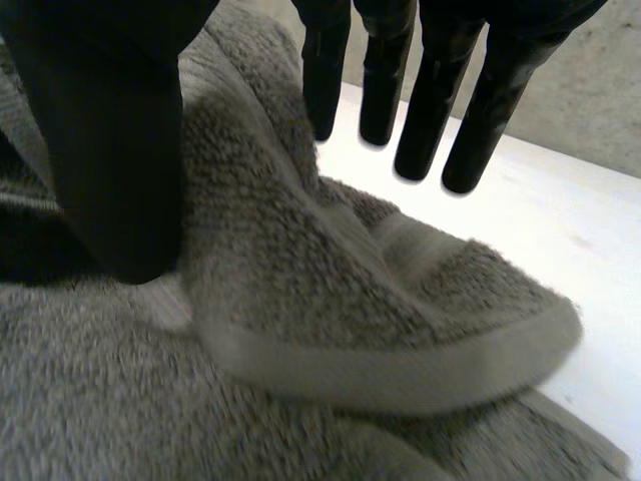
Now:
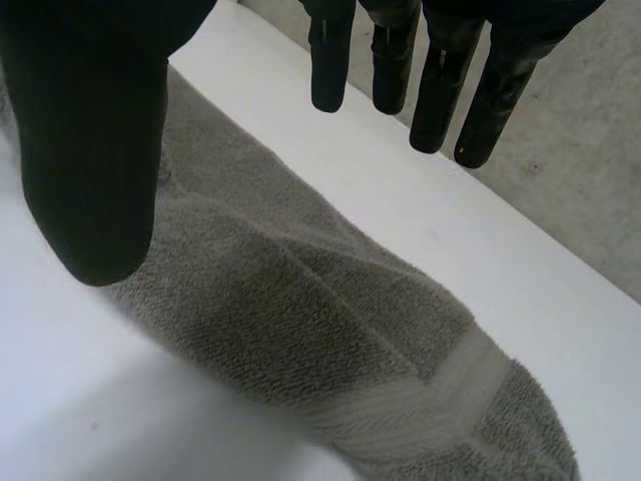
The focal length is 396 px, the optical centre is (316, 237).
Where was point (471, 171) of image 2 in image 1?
[560, 148]
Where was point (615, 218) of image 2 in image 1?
out of view
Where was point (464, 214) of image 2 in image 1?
[584, 202]
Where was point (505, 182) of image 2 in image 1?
[613, 149]
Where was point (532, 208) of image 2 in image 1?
out of view
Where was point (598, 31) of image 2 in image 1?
out of view
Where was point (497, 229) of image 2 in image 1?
[637, 210]
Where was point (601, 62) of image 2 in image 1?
out of view
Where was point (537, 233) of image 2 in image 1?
out of view
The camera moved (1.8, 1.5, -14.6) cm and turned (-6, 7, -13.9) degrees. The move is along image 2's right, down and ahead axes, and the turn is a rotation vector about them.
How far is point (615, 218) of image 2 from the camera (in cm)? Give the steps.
Match in image 1: out of view, so can't triangulate
Depth ≈ 63.2 cm
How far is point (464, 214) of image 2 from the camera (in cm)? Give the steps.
Match in image 1: (584, 202)
Lens distortion: small
Without the rotation = (584, 202) rotated by (6, -7, 13.9) degrees = (526, 220)
Parallax in x = 526 − 464 = 62 px
Pixels from centre = 526 − 316 = 210 px
Depth = (focal length × move right − pixels from centre × move ahead) ÷ parallax = (396 × 1.8 − 210 × (-14.6)) ÷ 62 = (712.8 − (-3066)) ÷ 62 = 3778.8 ÷ 62 = 60.9 cm
